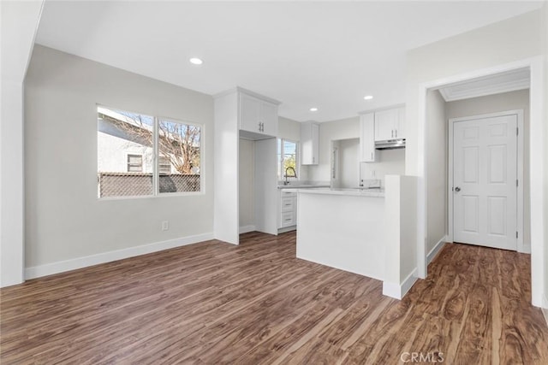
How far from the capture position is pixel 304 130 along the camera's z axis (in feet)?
21.5

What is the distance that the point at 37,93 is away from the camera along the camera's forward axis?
2816mm

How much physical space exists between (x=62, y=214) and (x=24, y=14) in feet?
7.07

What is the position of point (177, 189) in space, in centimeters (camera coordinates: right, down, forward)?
(-158, 11, 417)

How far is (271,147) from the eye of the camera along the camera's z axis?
5.09 meters

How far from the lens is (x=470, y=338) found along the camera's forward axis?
1.76 meters

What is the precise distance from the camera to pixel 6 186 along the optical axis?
257 cm

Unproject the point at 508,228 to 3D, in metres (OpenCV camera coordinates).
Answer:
(3.60, 0.71, 3.91)

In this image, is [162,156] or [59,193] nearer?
[59,193]

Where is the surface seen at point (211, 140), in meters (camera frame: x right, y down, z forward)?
(-1.12, -0.74, 4.51)

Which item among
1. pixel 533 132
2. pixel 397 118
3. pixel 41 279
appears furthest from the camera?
pixel 397 118

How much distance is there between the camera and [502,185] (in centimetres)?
396

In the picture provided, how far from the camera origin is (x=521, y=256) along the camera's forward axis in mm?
3590

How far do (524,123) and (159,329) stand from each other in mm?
5347

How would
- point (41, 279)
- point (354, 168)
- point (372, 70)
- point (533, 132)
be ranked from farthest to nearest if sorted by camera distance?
point (354, 168)
point (372, 70)
point (41, 279)
point (533, 132)

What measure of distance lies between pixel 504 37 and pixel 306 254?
3092 millimetres

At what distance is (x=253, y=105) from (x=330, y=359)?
12.5ft

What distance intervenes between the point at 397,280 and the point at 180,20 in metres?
3.17

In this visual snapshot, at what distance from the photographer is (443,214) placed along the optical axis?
4355 mm

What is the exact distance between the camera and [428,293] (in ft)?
8.10

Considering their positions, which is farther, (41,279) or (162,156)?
(162,156)

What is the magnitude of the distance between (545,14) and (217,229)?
4548 millimetres

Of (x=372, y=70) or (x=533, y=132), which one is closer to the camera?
(x=533, y=132)
